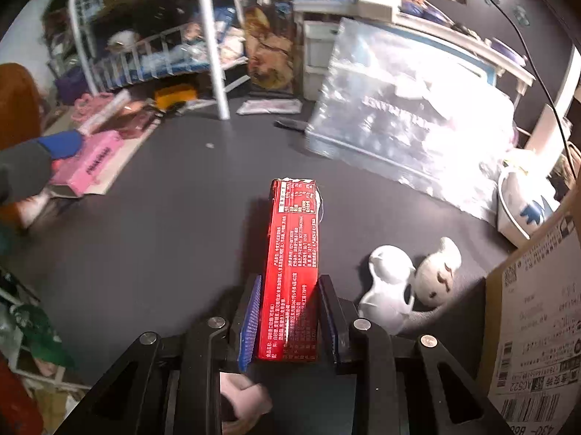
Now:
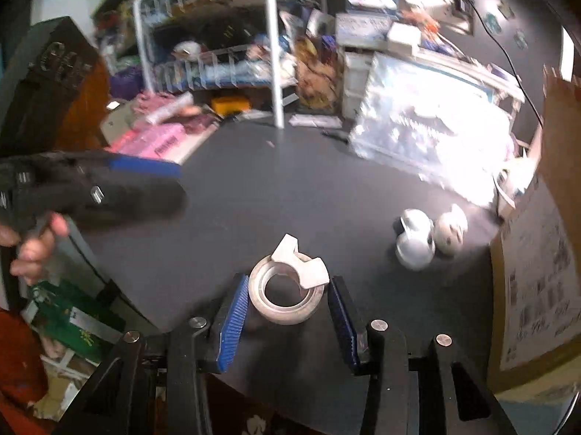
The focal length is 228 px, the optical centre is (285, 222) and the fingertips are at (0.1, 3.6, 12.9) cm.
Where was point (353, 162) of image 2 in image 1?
[312, 163]
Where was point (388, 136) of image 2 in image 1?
[359, 127]
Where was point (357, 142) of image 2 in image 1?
[317, 136]
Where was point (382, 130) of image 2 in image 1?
[350, 118]
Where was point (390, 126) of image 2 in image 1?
[361, 113]
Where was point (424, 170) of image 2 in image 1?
[405, 171]
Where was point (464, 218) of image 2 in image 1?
[457, 253]
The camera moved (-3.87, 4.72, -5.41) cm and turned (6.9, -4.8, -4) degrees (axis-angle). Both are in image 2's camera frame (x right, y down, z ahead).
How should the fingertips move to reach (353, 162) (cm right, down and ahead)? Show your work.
In image 1: (312, 163)
Lens distortion: too large to triangulate
Depth by eye ≈ 26.6 cm
Right of the camera ≈ 8.4 cm
Down from the camera ≈ -7.4 cm
Offset = (right, down, depth) - fingertips = (8.4, -7.4, 26.6) - (0.1, 3.6, 12.9) = (8.3, -11.0, 13.7) cm
Is that point where the fingertips would close? no
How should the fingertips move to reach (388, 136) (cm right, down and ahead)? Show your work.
In image 1: (359, 127)
Lens distortion: too large to triangulate
Depth by eye ≈ 25.9 cm
Right of the camera ≈ 13.5 cm
Down from the camera ≈ -11.2 cm
Offset = (right, down, depth) - fingertips = (13.5, -11.2, 25.9) - (0.1, 3.6, 12.9) = (13.4, -14.8, 13.0) cm
Is that point where the fingertips would close? no
